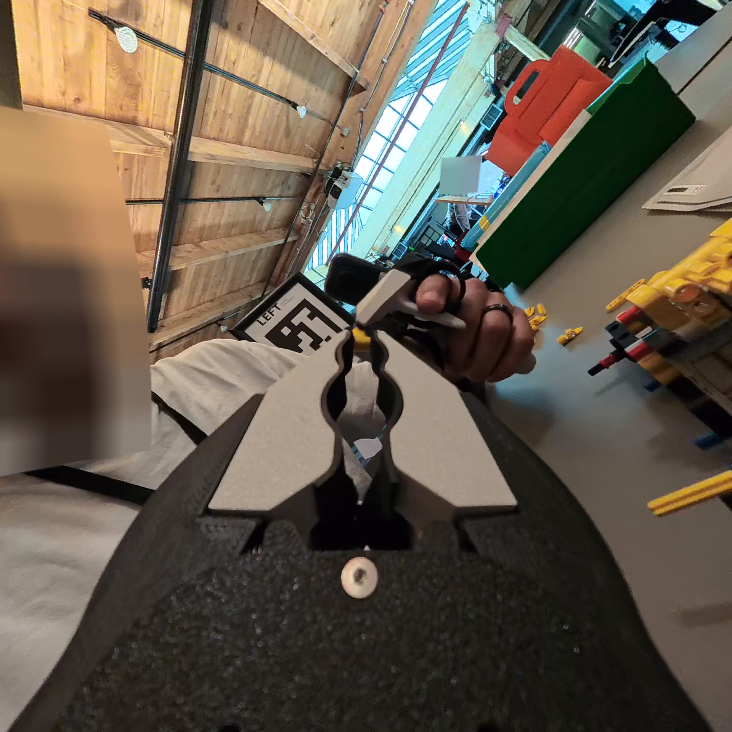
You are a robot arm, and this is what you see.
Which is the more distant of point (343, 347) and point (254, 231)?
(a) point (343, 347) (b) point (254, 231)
(b) point (254, 231)
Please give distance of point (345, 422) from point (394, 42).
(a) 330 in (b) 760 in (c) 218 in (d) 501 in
(c) 218 in
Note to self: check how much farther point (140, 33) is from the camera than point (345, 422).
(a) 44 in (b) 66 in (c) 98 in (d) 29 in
(b) 66 in
